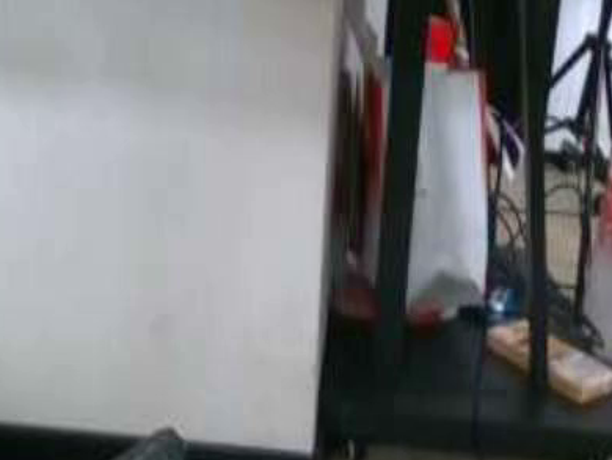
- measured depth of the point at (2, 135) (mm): 840
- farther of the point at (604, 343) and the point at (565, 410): point at (604, 343)
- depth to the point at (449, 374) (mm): 1026
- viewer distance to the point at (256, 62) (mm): 806
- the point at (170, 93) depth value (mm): 818
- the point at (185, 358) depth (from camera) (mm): 875
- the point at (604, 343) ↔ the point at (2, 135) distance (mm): 975
